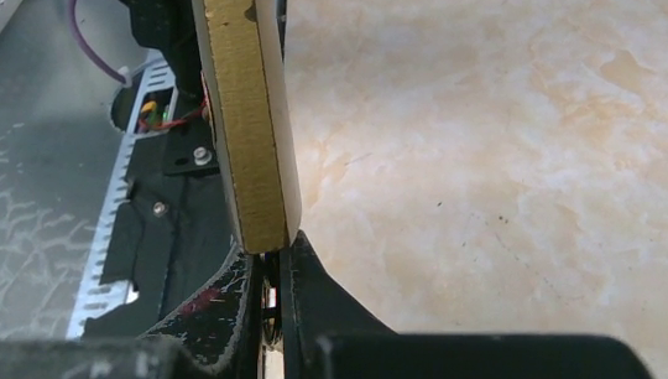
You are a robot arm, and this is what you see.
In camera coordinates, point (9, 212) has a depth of 41.1 cm.
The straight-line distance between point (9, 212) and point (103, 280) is 12.8 cm.
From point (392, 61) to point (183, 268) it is 22.4 cm.
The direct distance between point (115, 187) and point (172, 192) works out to 5.3 cm.
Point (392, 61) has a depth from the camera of 42.4 cm.
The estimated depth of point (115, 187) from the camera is 40.2 cm.
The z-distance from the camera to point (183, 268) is 35.0 cm.
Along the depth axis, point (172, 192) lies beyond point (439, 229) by 5.6 cm.
